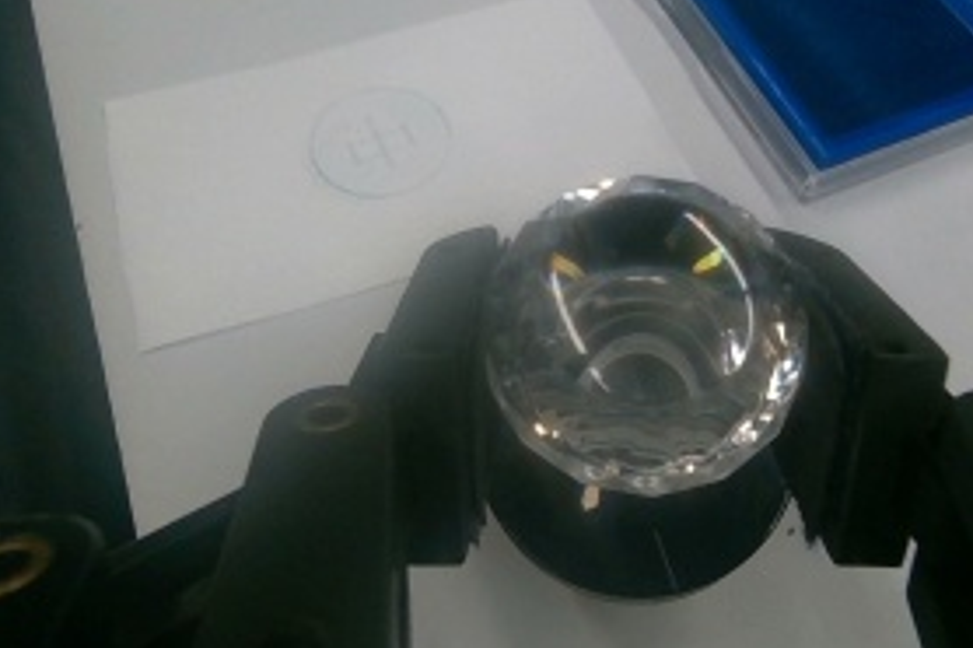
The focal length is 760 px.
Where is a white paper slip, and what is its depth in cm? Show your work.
Location: (302, 166)
Opposite edges: (121, 227), (644, 96)
Size in pixels = √((644 − 121)² + (227 − 96)²) = 539 px
Actual size ≈ 14.8 cm
Depth = focal length × actual size ÷ size in pixels = 760 × 14.8 ÷ 539 = 20.9 cm
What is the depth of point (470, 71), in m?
0.229
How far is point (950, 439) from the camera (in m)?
0.069
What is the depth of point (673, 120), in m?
0.225
